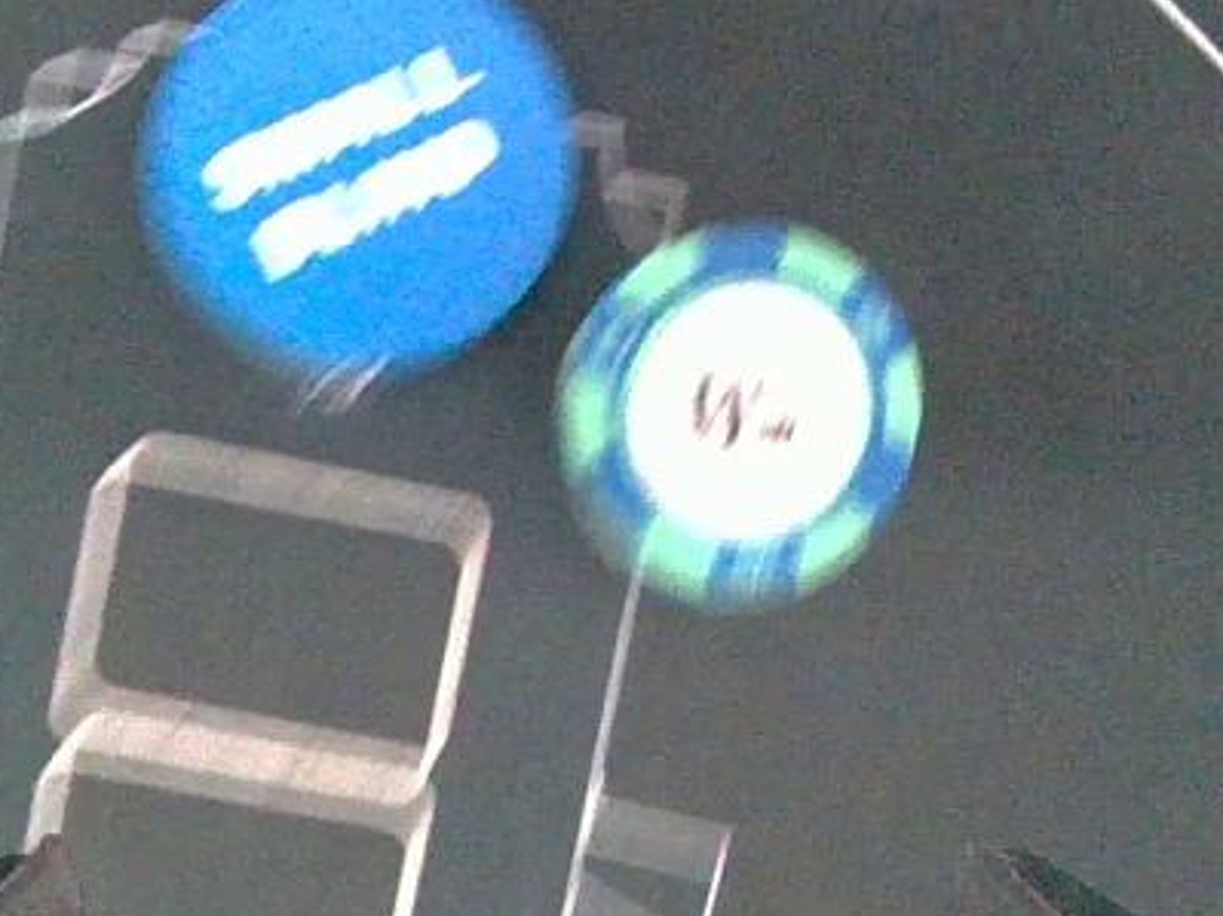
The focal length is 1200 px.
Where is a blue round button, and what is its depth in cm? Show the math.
Location: (357, 160)
Endpoints: (142, 166), (571, 166)
Apparent span = 571 − 142 = 429 px
Actual span ≈ 5.2 cm
Depth = focal length × actual span / apparent span = 1200 × 5.2 / 429 = 14.5 cm
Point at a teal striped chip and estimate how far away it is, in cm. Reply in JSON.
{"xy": [740, 408], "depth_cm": 13.8}
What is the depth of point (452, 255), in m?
0.14
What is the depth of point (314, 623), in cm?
15.0
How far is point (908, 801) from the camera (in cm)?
15.6
